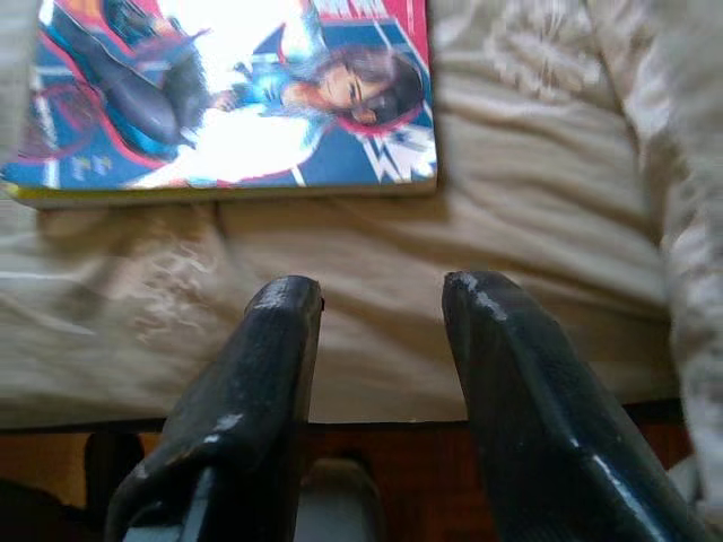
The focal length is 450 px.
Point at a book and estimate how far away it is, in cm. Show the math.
Position in the image: (179, 101)
Endpoints: (29, 103), (432, 103)
Span in the image = 432 − 29 = 403 px
True span ≈ 20.4 cm
Distance from the camera = focal length × true span ÷ span in the image = 450 × 20.4 ÷ 403 = 22.8 cm
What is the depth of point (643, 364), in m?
0.21
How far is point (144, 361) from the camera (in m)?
0.23
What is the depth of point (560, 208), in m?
0.21
